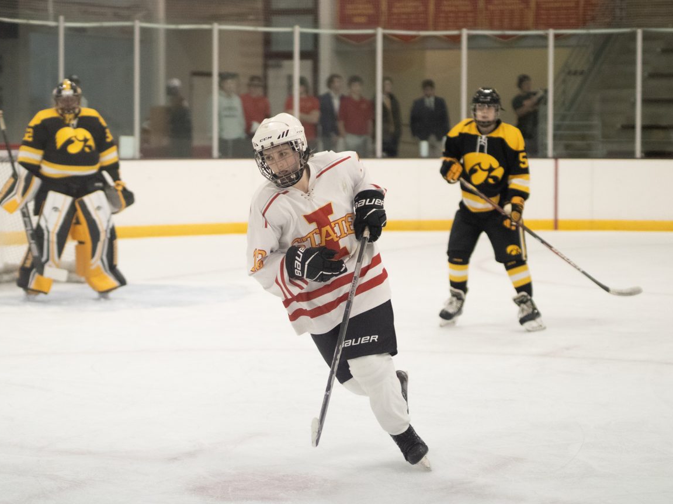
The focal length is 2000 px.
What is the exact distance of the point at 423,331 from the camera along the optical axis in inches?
362

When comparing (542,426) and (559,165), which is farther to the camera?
(559,165)

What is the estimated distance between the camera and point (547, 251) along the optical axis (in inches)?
593

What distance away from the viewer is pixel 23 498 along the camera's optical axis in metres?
4.77

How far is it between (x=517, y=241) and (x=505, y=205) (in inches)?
7.3

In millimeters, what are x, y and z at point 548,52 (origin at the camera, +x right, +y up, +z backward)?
(1910, 1794, -18035)

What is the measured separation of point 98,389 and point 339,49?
11235mm

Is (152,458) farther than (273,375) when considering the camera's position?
No

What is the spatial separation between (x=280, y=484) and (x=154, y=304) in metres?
5.72

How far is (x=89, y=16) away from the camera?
18089mm

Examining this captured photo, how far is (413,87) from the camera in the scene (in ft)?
59.7

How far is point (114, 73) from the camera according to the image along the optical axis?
55.5 feet

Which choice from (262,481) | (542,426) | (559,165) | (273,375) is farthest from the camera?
(559,165)

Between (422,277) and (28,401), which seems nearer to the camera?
(28,401)

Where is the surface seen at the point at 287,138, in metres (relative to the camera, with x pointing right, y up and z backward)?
(-0.12, 0.28, -4.88)

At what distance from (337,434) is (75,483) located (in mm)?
1097

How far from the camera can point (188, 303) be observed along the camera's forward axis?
10.8 m

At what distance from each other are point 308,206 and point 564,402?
1.79 metres

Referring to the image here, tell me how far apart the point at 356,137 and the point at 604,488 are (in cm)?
1348

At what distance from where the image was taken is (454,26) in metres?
19.9

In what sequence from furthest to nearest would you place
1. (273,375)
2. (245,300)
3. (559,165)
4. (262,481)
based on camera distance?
(559,165)
(245,300)
(273,375)
(262,481)

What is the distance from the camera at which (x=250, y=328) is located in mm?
9304

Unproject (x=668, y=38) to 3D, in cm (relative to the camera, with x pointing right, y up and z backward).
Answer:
(298, 191, -1797)
